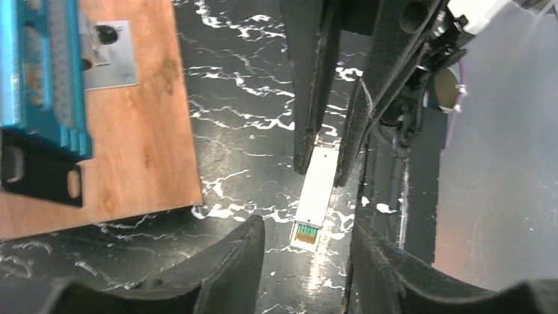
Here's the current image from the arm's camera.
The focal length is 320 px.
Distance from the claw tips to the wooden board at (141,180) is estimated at thirty-three centimetres.
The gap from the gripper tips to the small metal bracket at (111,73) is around forty-one centimetres.
